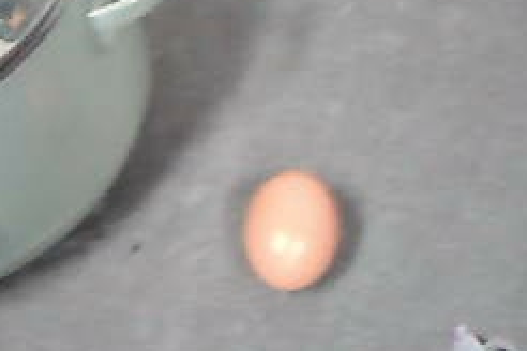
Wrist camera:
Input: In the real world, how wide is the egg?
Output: About 44 millimeters across.
